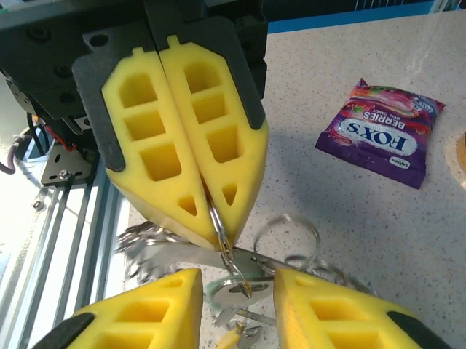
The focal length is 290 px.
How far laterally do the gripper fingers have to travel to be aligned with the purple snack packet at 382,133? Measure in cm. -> Right 19.2 cm.
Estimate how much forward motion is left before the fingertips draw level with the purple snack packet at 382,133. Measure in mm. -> 291 mm.
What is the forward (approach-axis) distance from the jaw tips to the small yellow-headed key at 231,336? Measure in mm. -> 100 mm.
